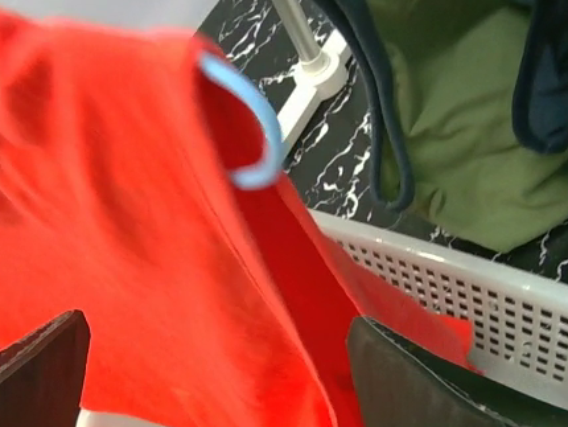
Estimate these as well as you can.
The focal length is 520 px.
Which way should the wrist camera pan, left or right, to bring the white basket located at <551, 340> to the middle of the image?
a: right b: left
a
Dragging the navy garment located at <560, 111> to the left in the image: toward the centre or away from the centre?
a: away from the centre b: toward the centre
b
